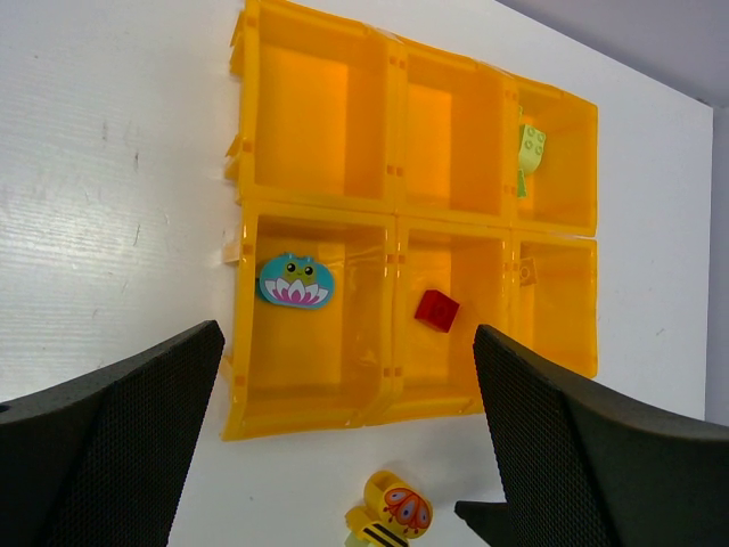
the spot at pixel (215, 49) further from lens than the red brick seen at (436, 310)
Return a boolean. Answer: False
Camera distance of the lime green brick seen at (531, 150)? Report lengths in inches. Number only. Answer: 19.3
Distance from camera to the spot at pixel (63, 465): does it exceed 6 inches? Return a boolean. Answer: False
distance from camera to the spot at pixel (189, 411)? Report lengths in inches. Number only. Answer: 4.9
